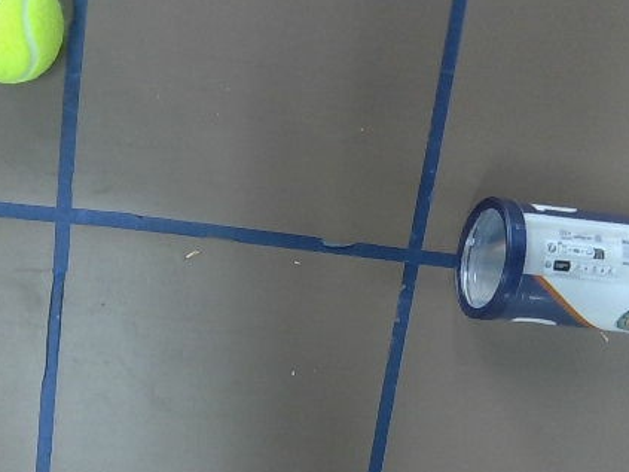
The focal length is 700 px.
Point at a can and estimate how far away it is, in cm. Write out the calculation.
Pixel: (536, 261)
Edges: (566, 325), (577, 210)
Apparent size = sqrt((577 - 566)**2 + (325 - 210)**2) = 116 px
Real size ~ 7.1 cm
Distance from the camera = focal length * real size / apparent size = 700 * 7.1 / 116 = 42.8 cm
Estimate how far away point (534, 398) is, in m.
0.503
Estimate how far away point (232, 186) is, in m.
0.463
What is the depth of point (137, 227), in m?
0.466
